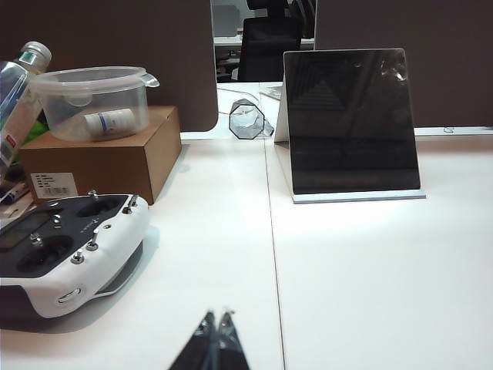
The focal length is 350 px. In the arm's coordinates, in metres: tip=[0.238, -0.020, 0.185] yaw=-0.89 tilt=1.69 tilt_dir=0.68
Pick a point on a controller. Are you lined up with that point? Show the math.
Controller: pixel (62, 247)
Going straight down, the gripper lands: below the picture
Gap right in the picture ≈ -0.169 m
Gap up in the picture ≈ 0.204 m
Picture right, in the arm's axes = (cos(yaw), sin(yaw)) = (cos(-0.89), sin(-0.89)) = (0.629, -0.777)
Picture up, in the arm's axes = (-sin(yaw), cos(yaw)) = (0.777, 0.629)
Move = gap right × picture right + gap up × picture up = -0.169 × (0.629, -0.777) + 0.204 × (0.777, 0.629) = (0.052, 0.260) m
Target = tip + move = (0.238, -0.020) + (0.052, 0.260) = (0.290, 0.240) m
Length of the move = √(0.052² + 0.260²) = 0.265 m
Lined up (within 0.02 m)? 0.265 ≥ 0.02, so no
